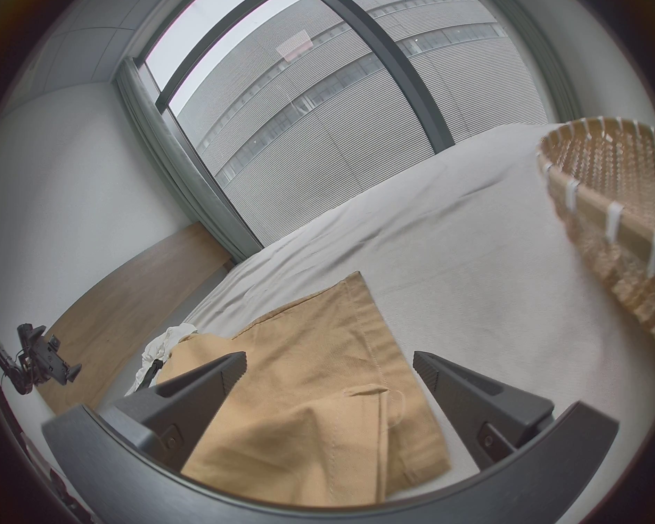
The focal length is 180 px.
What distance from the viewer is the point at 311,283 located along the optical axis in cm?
32.0

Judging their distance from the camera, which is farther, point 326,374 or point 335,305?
point 335,305

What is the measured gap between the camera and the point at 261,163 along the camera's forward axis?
3.572 ft

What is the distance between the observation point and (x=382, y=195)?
600mm

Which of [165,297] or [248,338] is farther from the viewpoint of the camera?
[165,297]

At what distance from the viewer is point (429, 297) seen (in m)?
0.153

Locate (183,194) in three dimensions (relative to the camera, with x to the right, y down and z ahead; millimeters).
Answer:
(-1065, -500, 1065)

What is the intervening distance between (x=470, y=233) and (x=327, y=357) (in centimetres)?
21.5

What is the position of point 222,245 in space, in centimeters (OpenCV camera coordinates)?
(-83.4, -13.0, 129.8)

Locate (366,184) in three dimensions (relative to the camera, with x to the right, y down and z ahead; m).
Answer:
(0.236, -0.478, 1.042)

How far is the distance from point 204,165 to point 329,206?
41.22 inches

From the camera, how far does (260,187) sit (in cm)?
116.9

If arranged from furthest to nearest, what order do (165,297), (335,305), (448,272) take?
(165,297)
(335,305)
(448,272)

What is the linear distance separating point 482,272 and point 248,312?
0.427m

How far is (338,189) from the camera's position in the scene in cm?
109.0

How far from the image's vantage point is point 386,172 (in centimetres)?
98.7

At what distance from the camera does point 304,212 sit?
1200mm

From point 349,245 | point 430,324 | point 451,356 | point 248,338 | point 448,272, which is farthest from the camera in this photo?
point 349,245

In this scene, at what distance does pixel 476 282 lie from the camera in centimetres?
13.0

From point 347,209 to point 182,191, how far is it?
121.9 centimetres

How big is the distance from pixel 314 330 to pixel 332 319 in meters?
0.024

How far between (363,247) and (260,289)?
0.303m

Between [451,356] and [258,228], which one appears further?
[258,228]
